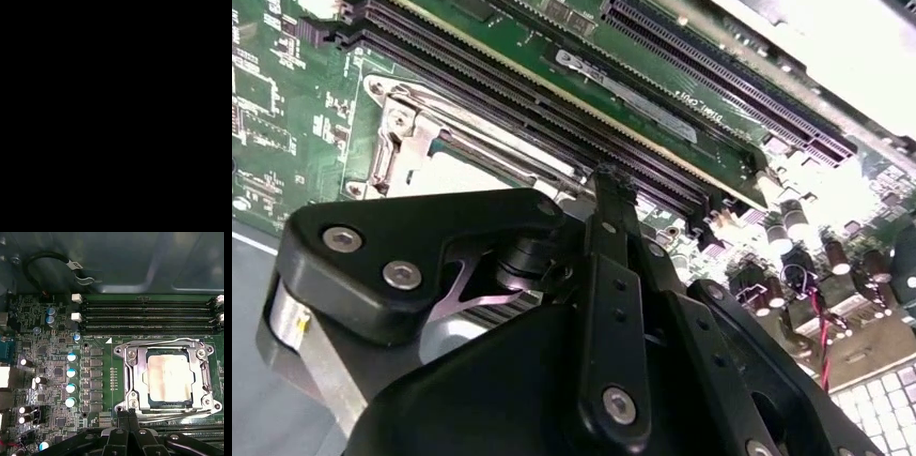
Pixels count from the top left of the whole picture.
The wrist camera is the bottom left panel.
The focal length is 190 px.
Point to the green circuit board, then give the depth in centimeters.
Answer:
(43,367), 17.9 centimeters

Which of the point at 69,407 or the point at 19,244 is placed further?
the point at 69,407

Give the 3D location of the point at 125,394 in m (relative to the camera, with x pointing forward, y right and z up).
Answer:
(0.171, 0.013, -0.047)

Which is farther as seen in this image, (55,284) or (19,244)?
(55,284)

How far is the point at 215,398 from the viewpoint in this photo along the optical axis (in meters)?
0.18

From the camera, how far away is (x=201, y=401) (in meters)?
0.17

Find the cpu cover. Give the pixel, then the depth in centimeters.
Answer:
(142,372), 17.4 centimeters

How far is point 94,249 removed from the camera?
0.477 ft

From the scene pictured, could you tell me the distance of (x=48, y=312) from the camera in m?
0.18

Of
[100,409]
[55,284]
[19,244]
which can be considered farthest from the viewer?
[55,284]

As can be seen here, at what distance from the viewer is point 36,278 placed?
0.17 meters

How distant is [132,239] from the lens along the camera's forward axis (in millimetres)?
135

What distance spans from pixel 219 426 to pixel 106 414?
0.11 metres

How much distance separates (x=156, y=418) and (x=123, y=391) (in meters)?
0.04

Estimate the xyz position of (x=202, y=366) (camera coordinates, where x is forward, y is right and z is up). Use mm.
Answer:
(178, 88, -22)

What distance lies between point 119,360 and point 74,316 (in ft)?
0.20

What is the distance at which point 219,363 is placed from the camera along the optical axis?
18.5 centimetres

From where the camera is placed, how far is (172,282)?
18.5 centimetres

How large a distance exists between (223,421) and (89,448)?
13.9 cm
